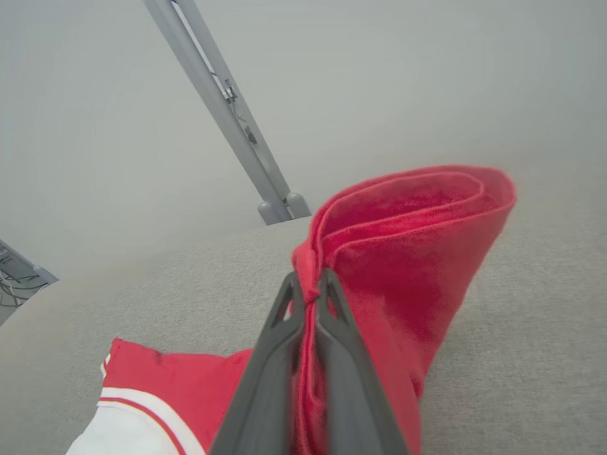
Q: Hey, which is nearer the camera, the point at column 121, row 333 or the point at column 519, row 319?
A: The point at column 519, row 319.
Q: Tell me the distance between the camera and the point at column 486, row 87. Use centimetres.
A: 51.4 centimeters.
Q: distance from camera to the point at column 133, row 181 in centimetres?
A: 77.7 centimeters.
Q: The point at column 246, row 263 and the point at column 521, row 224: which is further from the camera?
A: The point at column 246, row 263.
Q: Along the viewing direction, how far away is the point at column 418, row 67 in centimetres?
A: 51.8 centimeters.
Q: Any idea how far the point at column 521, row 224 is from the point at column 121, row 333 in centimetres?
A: 42.8 centimeters.
